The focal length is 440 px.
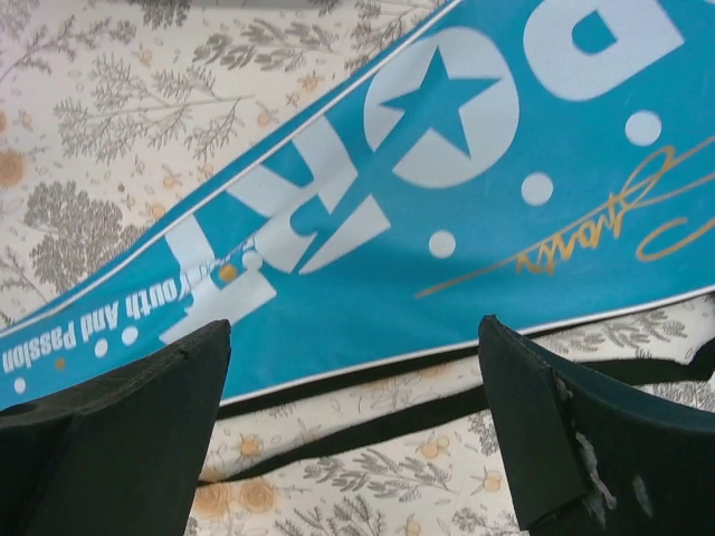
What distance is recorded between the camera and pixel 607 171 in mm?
246

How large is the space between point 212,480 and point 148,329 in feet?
0.441

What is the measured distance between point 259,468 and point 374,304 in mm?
163

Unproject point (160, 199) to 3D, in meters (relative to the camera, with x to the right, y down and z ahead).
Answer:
(-0.151, -0.056, 0.335)

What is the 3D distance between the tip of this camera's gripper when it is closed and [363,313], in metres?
0.136

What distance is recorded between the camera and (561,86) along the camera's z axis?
0.810 ft

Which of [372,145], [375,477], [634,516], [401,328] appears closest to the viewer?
[634,516]

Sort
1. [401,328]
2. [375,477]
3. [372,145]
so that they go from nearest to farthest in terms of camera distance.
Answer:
[372,145] < [401,328] < [375,477]

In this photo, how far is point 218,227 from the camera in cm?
30.5

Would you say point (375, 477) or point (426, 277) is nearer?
point (426, 277)

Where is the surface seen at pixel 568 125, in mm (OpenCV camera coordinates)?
(119, -84, 247)

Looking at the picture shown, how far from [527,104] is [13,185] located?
39.6 cm

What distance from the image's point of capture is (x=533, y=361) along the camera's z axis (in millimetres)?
103

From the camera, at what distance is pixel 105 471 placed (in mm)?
76

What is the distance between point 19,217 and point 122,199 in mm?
98

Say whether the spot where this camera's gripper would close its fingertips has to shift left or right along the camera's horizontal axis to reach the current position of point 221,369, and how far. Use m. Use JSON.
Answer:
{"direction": "left", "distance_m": 0.041}

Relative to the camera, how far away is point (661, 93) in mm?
240

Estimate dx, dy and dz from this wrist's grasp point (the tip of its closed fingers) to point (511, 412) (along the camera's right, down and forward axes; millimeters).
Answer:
(42, 18, -33)

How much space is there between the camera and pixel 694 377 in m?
0.277

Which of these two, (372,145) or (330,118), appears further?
(330,118)

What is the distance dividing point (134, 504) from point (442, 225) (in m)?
0.212

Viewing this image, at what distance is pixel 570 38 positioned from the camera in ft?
0.808

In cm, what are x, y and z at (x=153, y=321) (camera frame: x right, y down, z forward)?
(-13.8, 3.3, 29.6)

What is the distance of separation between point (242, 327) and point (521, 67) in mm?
236

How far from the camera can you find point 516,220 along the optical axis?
25.4 cm

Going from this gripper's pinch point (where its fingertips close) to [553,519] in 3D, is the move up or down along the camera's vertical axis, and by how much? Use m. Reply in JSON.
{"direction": "down", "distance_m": 0.033}
